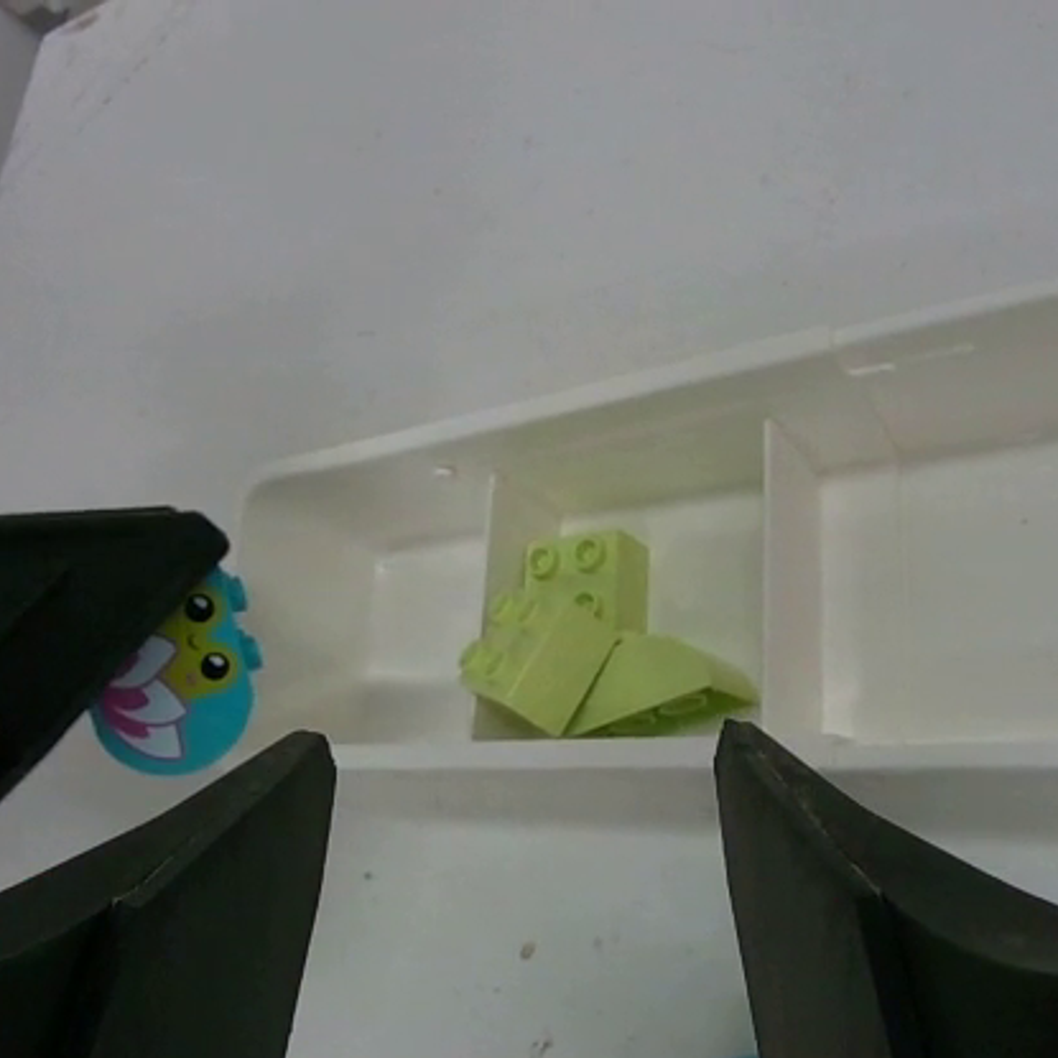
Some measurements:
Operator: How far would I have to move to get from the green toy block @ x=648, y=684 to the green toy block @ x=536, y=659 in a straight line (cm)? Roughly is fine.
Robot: 3cm
